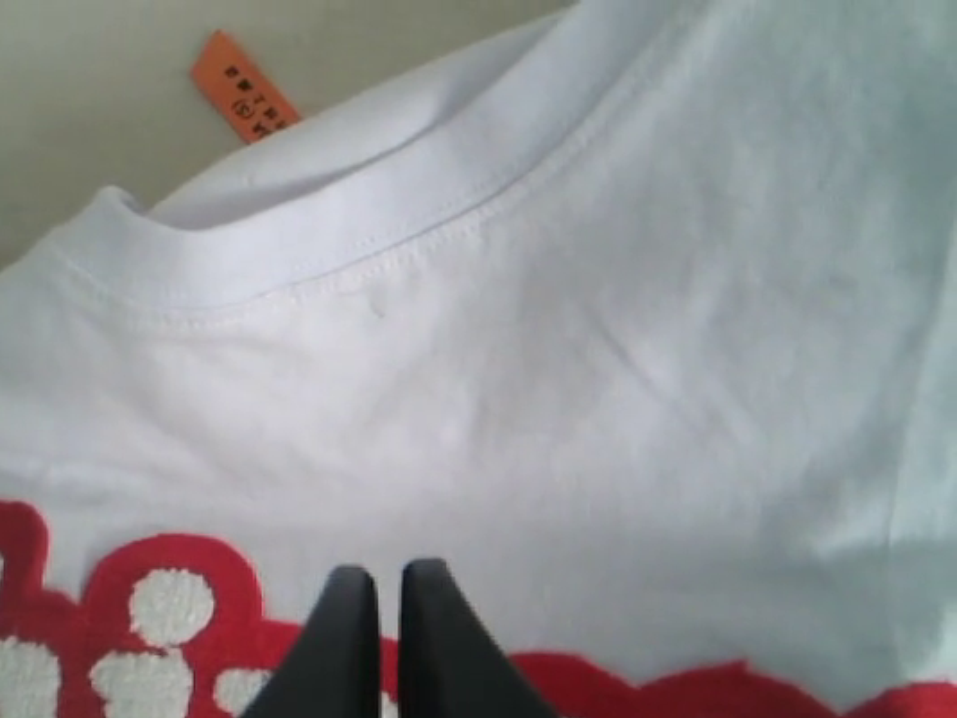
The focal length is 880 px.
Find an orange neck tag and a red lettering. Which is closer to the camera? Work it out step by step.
Orange neck tag: at (241, 83), depth ≈ 21.6 cm
Red lettering: at (24, 715), depth ≈ 18.0 cm
Compare the depths: 18.0 < 21.6
Answer: red lettering
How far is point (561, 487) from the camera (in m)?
0.18
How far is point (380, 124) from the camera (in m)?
0.16
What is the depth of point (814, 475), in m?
0.16
